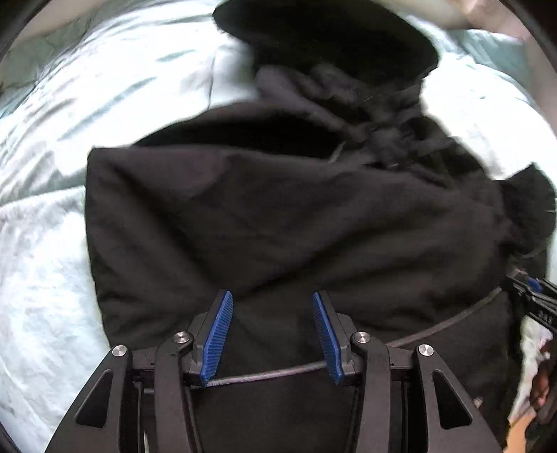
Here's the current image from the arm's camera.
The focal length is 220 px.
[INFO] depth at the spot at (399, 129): 192 mm.
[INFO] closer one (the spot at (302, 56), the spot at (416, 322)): The spot at (416, 322).
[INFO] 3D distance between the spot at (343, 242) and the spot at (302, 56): 193 mm.
